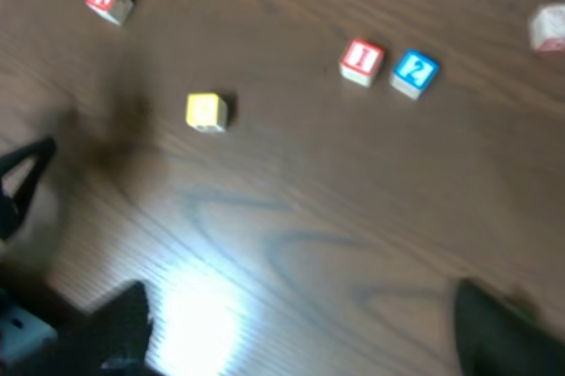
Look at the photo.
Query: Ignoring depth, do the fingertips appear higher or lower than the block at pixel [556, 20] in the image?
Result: lower
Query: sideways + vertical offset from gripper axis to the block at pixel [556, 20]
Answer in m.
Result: 0.233 m right, 0.036 m up
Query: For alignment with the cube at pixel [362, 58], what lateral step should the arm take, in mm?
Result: 61 mm right
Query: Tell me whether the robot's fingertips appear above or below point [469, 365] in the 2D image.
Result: above
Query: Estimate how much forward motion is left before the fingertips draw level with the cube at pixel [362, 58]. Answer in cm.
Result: 31.8 cm
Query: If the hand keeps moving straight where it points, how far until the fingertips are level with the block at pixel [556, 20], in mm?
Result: 313 mm
